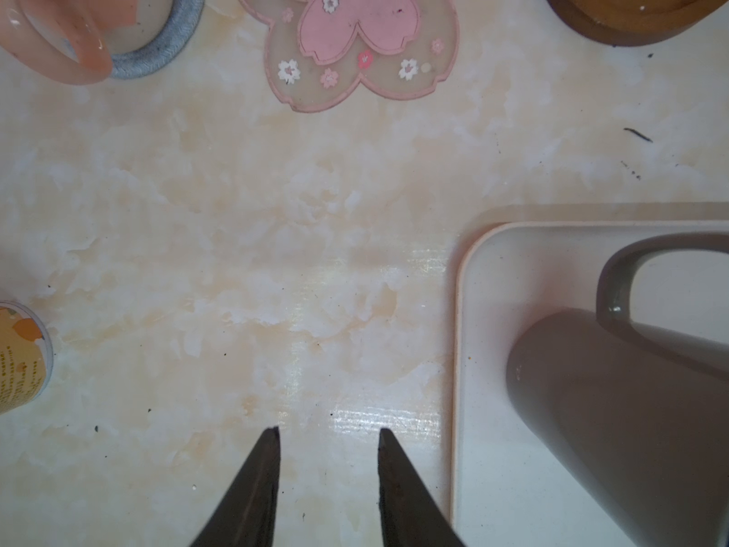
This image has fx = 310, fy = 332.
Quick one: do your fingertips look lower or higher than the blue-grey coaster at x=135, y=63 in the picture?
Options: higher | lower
lower
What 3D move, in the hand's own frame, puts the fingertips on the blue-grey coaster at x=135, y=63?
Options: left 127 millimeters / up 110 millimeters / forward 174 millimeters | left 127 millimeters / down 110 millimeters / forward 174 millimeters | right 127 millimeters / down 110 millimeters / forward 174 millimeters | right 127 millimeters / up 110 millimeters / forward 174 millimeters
left 127 millimeters / up 110 millimeters / forward 174 millimeters
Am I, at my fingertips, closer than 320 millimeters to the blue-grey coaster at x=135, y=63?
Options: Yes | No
Yes
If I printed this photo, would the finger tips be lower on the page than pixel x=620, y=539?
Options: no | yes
no
